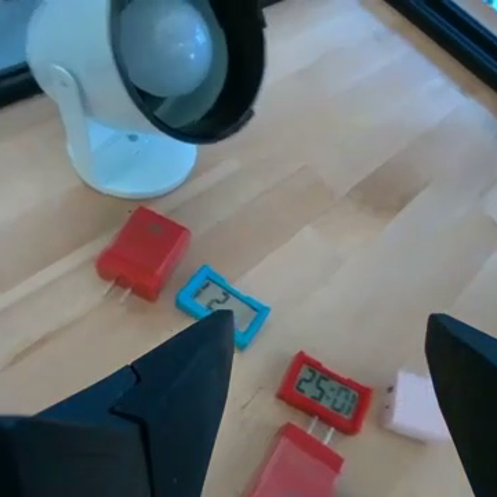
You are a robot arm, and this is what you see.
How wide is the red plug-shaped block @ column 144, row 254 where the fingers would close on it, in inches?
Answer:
1.8 in.
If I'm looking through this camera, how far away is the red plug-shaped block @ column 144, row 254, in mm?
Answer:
316 mm.
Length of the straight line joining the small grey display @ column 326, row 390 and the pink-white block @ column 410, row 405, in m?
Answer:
0.061 m.
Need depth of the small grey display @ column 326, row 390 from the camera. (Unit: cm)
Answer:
32.1 cm.
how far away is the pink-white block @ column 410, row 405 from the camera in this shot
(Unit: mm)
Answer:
318 mm.
